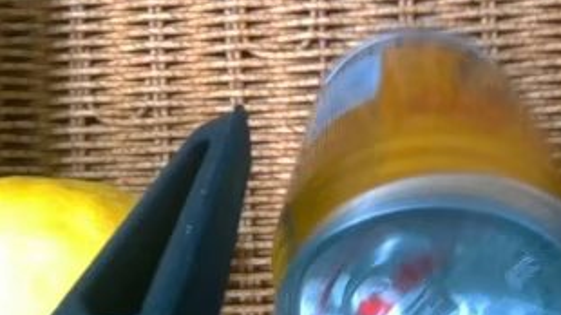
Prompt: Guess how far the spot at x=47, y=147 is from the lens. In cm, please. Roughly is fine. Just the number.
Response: 22

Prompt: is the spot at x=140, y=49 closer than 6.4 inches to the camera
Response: No.

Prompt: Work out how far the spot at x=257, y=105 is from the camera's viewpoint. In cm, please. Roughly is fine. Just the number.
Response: 21

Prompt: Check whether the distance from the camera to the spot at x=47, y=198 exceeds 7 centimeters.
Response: Yes.

